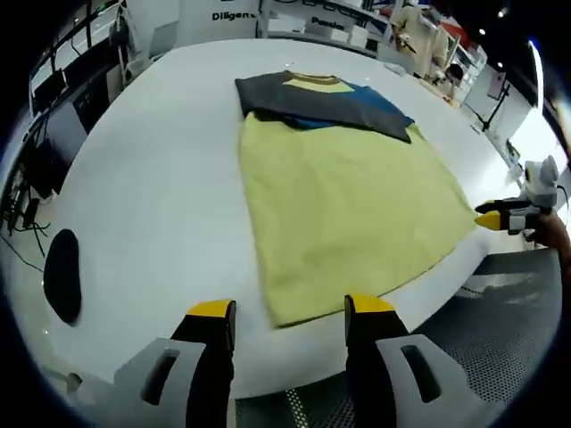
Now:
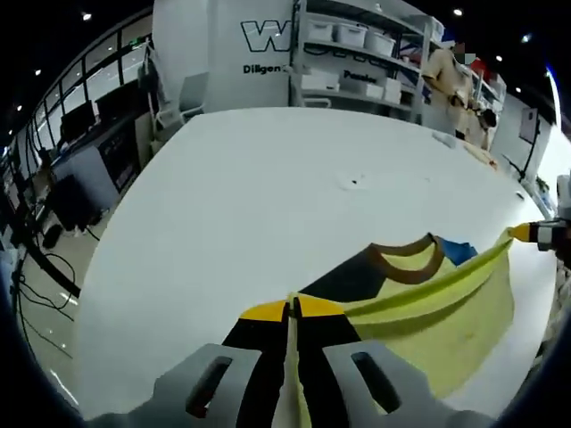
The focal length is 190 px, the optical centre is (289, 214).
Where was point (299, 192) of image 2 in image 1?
[254, 66]
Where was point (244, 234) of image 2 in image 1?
[218, 78]
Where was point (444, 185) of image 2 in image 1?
[375, 80]
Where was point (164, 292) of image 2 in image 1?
[164, 104]
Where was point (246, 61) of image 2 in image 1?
[216, 9]
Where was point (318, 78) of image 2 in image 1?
[284, 21]
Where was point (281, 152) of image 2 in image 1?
[244, 55]
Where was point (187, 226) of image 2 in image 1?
[180, 82]
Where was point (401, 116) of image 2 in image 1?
hidden
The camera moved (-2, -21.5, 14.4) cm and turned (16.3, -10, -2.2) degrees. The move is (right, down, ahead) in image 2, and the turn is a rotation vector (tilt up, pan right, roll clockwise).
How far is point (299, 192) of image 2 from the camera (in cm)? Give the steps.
In image 1: (254, 66)
Lens distortion: too large to triangulate
Depth by eye: about 31.0 cm
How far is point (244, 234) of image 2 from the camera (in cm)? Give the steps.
In image 1: (218, 78)
Lens distortion: too large to triangulate
Depth by eye: about 24.3 cm
